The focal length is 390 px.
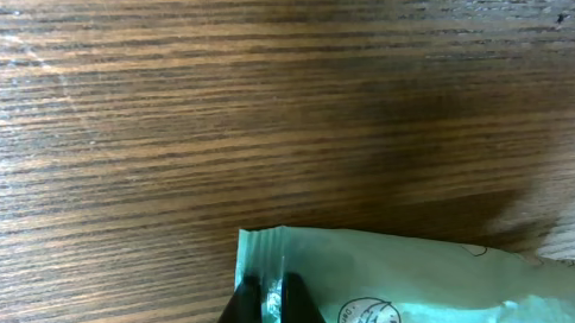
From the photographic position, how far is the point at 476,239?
0.370ft

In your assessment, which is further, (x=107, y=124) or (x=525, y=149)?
(x=525, y=149)

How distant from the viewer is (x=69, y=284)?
3.12 inches

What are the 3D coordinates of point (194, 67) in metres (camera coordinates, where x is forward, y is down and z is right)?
(0.060, -0.015, -0.015)

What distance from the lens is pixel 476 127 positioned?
0.280 ft

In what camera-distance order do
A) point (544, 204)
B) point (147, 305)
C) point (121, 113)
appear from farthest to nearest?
point (544, 204) > point (147, 305) > point (121, 113)

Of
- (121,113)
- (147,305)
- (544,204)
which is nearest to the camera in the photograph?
(121,113)

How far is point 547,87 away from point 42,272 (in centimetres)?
11.2

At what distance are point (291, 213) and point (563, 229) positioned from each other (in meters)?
0.095

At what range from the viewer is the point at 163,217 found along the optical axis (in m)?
0.076

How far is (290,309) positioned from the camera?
74mm

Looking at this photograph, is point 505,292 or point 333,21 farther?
point 505,292

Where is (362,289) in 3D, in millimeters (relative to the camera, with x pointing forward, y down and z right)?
(88, 29, 17)

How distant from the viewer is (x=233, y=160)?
7.2 cm

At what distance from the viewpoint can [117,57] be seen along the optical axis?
0.056 metres

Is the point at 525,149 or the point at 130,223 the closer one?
the point at 130,223

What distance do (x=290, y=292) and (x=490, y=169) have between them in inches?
2.23

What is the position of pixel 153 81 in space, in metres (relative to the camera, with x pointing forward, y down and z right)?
(0.059, -0.013, -0.021)

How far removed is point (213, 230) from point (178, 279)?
17 millimetres

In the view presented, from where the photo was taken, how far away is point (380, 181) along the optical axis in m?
0.087

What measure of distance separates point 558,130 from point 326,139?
0.060 metres

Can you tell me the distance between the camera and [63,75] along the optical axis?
5.5 centimetres

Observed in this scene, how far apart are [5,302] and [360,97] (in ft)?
0.273
